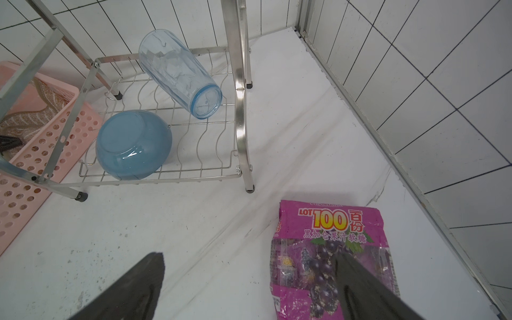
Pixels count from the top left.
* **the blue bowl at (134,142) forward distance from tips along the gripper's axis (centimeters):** 18
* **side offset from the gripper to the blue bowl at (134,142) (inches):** 7 left
